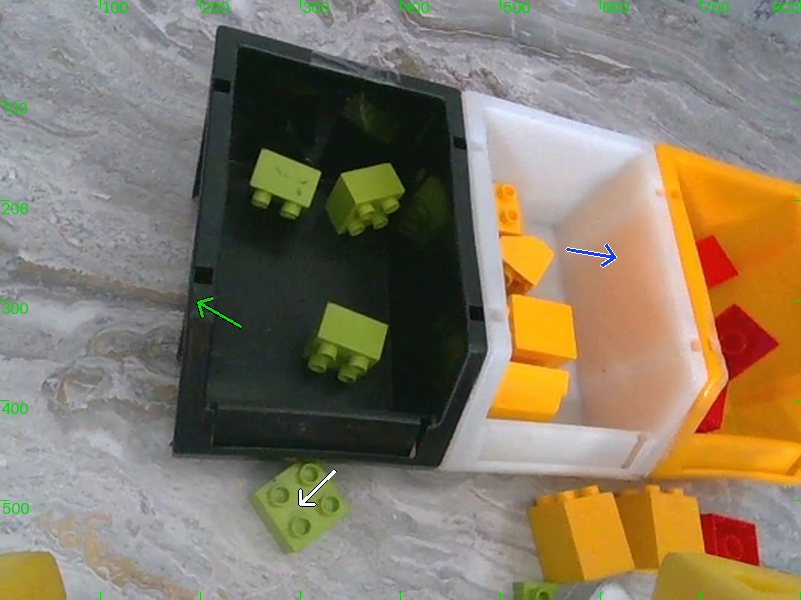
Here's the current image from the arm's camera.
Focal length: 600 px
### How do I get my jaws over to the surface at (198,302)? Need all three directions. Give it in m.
0.056 metres to the left / 0.000 metres up / 0.131 metres forward

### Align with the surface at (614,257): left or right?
Right

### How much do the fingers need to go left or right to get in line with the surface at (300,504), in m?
0.024 metres to the left

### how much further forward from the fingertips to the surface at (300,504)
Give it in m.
0.138 metres

